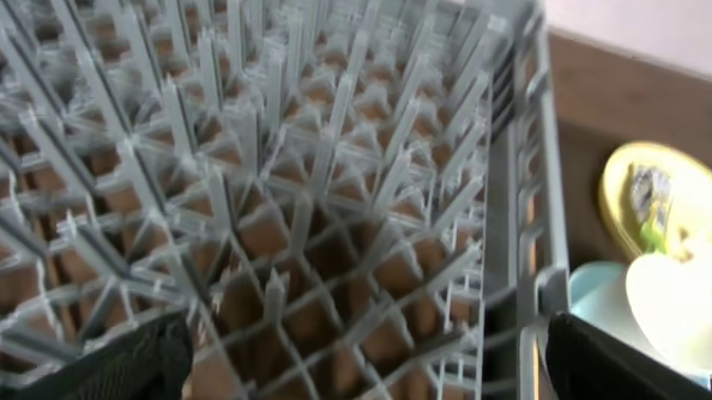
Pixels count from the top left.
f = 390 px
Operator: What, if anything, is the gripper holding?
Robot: Nothing visible between its fingers.
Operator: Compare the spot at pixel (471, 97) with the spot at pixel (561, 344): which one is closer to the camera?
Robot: spot at pixel (561, 344)
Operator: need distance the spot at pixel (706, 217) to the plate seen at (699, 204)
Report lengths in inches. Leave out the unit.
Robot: 0.6
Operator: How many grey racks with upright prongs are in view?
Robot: There is one grey rack with upright prongs.
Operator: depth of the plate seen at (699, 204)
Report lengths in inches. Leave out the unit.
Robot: 16.6
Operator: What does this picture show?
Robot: A blurry close-up shows a grey plastic rack with rows of upright prongs on a brown surface, with a yellow dish and some light blue and white items to its right and dark gripper fingers at the lower edges.
